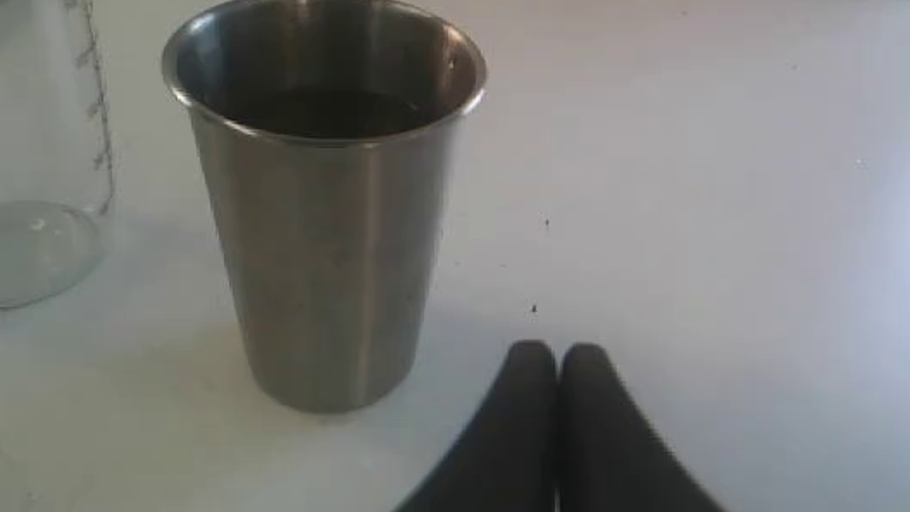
Input: Is the gripper more to the left than the measuring cup at [56, 140] is? (Y/N)
Output: N
Input: Tell me the distance between the camera and the measuring cup at [56, 140]. Give it in cm.
Output: 29.1 centimeters
